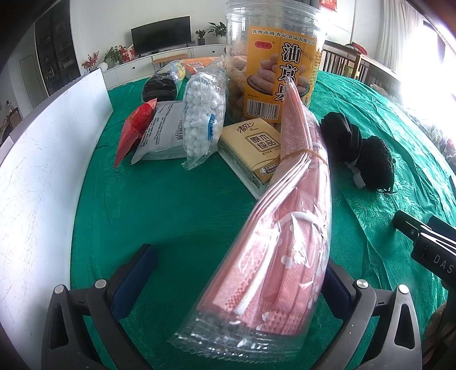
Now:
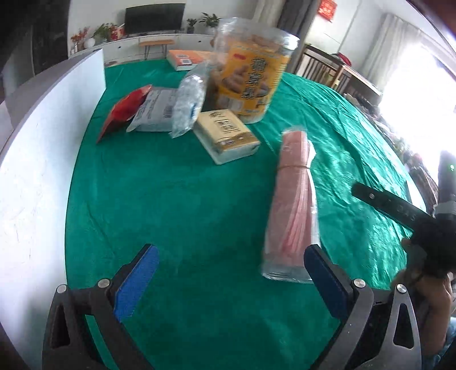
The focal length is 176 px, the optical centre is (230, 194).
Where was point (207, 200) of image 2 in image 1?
hidden
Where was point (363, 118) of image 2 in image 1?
[397, 109]
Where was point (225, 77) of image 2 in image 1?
[250, 76]
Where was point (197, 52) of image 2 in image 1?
[210, 58]
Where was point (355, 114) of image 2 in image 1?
[389, 106]
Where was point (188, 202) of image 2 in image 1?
hidden
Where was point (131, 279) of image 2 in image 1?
on the gripper
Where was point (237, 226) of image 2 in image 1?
hidden
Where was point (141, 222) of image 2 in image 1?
[157, 296]
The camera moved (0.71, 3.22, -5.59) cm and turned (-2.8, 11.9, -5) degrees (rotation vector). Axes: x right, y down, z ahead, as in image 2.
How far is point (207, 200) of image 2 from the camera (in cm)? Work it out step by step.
Same point in image 1: hidden, so can't triangulate
Depth ≈ 16.8 cm
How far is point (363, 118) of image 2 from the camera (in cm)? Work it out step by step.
Same point in image 1: (397, 109)
Lens distortion: too large to triangulate
Depth ≈ 55.4 cm
